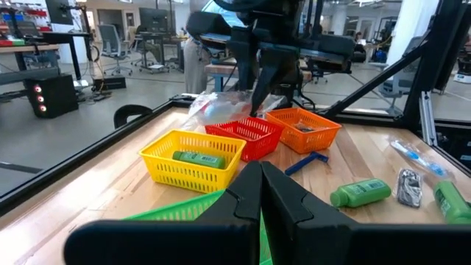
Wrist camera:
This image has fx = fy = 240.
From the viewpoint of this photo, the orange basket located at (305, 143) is 19.7 in away.
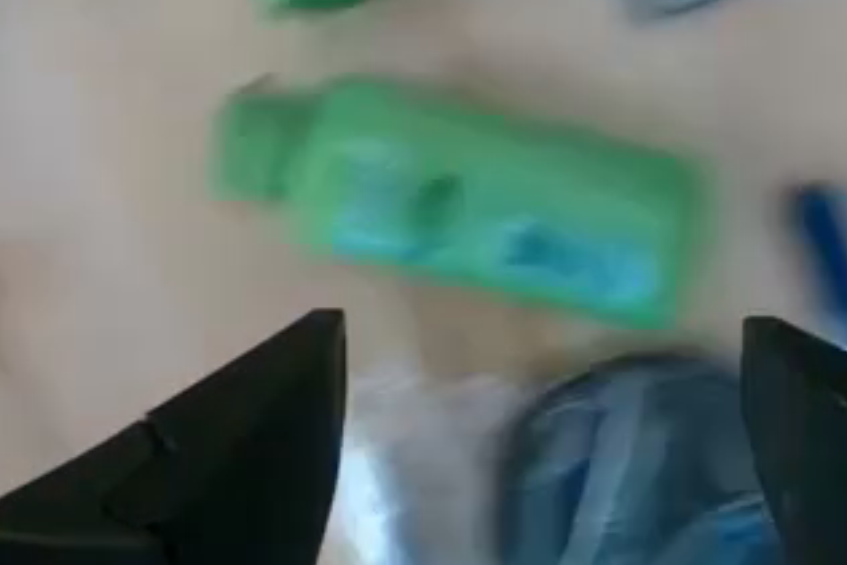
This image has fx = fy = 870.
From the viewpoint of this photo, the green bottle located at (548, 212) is 6.7 in away.
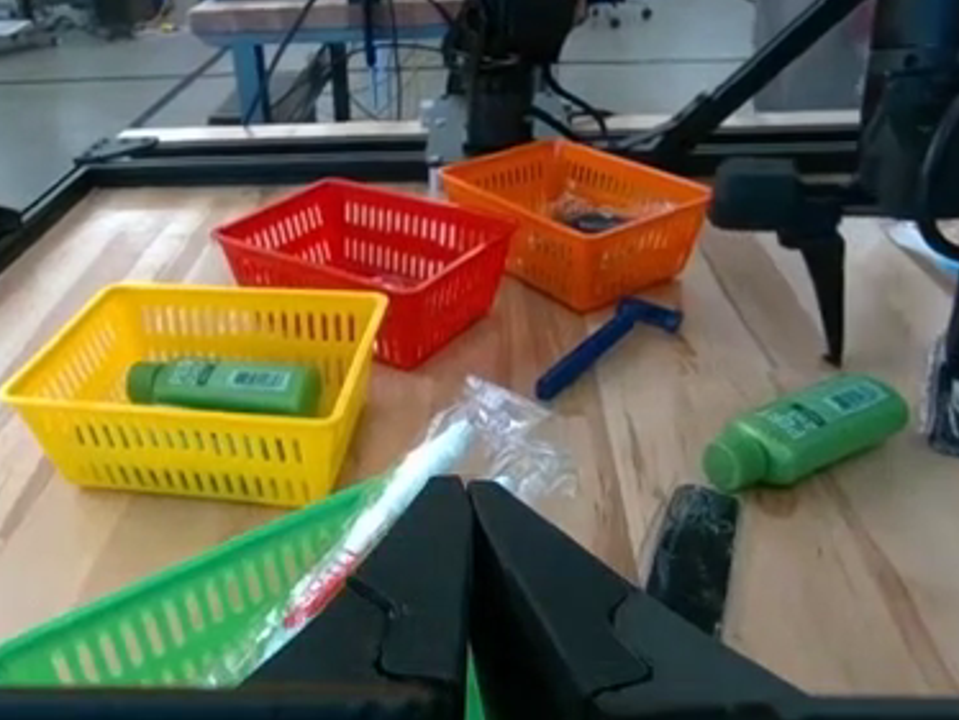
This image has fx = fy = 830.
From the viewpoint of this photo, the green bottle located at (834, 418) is 14.4 in away.
